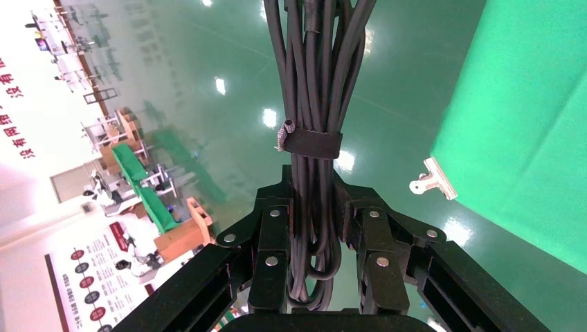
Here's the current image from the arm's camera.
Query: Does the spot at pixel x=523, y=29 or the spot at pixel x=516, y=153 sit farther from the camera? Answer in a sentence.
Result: Of the spot at pixel x=523, y=29 and the spot at pixel x=516, y=153, the one sitting further away is the spot at pixel x=516, y=153.
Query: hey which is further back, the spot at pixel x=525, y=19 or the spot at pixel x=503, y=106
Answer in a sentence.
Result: Measured from the camera, the farther of the spot at pixel x=525, y=19 and the spot at pixel x=503, y=106 is the spot at pixel x=503, y=106.
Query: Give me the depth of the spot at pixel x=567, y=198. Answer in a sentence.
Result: The depth at the spot at pixel x=567, y=198 is 15.3 inches.
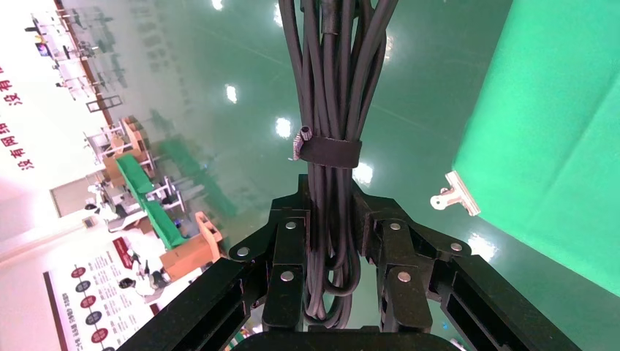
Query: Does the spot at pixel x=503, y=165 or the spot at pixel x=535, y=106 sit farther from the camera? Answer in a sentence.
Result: Of the spot at pixel x=503, y=165 and the spot at pixel x=535, y=106, the one sitting further away is the spot at pixel x=503, y=165.
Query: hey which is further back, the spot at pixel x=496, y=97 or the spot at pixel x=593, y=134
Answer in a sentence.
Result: Measured from the camera, the farther of the spot at pixel x=496, y=97 and the spot at pixel x=593, y=134 is the spot at pixel x=496, y=97.
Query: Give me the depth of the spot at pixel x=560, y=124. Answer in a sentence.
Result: The depth at the spot at pixel x=560, y=124 is 15.0 inches.
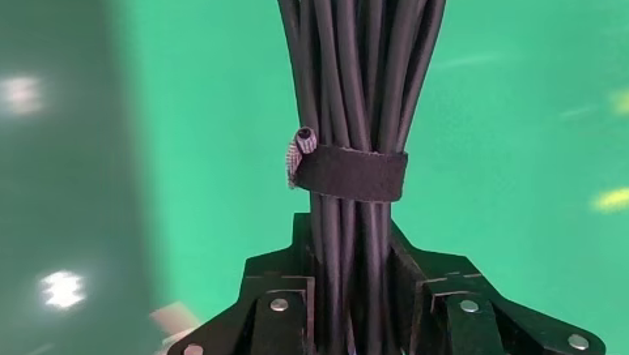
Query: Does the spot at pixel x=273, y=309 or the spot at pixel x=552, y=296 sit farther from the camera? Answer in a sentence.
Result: Of the spot at pixel x=273, y=309 and the spot at pixel x=552, y=296, the one sitting further away is the spot at pixel x=552, y=296.
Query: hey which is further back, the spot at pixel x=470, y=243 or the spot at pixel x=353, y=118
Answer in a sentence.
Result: Measured from the camera, the farther of the spot at pixel x=470, y=243 and the spot at pixel x=353, y=118 is the spot at pixel x=470, y=243.
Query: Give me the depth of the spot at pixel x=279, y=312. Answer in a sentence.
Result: The depth at the spot at pixel x=279, y=312 is 4.6 inches.
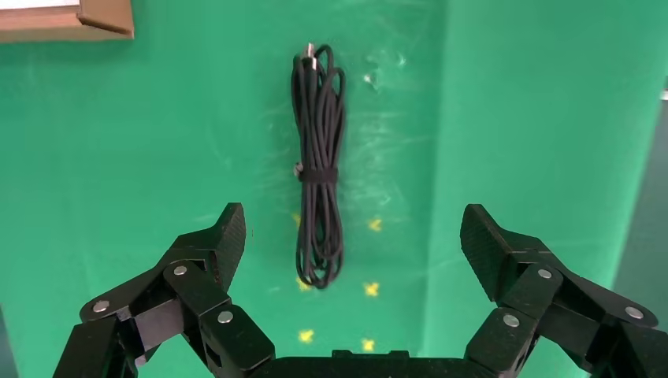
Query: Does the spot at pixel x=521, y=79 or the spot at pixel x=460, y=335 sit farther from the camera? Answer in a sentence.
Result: Of the spot at pixel x=521, y=79 and the spot at pixel x=460, y=335, the one sitting further away is the spot at pixel x=460, y=335.
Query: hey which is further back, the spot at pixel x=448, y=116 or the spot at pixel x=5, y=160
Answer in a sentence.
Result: Measured from the camera, the farther of the spot at pixel x=448, y=116 and the spot at pixel x=5, y=160 is the spot at pixel x=5, y=160.
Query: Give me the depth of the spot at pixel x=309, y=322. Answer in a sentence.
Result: The depth at the spot at pixel x=309, y=322 is 13.0 inches.
